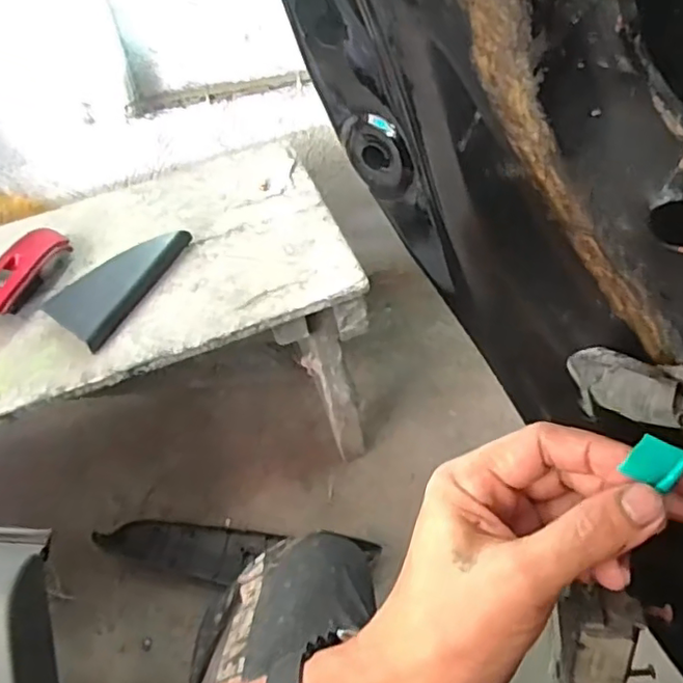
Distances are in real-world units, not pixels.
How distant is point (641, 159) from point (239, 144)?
0.799 metres

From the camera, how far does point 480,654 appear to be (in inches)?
9.11

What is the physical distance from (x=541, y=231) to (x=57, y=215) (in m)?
0.767

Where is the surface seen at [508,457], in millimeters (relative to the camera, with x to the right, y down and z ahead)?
(69, 48, 260)

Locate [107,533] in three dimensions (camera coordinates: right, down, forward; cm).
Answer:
(-36.1, 29.6, 97.4)

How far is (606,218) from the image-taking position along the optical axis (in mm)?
229

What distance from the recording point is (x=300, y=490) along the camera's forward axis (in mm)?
1007

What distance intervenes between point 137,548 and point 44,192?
22.05 inches

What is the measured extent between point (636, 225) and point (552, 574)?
0.425 feet

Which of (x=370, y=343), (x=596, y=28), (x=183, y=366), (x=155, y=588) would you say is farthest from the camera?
(x=370, y=343)

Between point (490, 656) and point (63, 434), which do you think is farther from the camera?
point (63, 434)

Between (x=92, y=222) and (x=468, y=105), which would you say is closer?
(x=468, y=105)

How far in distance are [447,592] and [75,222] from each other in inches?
29.59

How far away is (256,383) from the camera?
1019 millimetres

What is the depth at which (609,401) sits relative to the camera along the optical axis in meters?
0.245

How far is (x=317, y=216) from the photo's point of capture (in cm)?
78.2

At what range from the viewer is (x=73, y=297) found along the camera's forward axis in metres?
0.730

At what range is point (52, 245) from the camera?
76.9cm

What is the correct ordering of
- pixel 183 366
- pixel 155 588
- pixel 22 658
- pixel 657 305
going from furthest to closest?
pixel 183 366, pixel 155 588, pixel 22 658, pixel 657 305

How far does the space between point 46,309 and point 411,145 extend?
1.969 feet

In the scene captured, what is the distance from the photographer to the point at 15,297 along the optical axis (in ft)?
2.401

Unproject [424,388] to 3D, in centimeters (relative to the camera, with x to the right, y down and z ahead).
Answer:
(14.7, 8.4, 111.9)

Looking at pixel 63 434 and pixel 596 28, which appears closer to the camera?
pixel 596 28
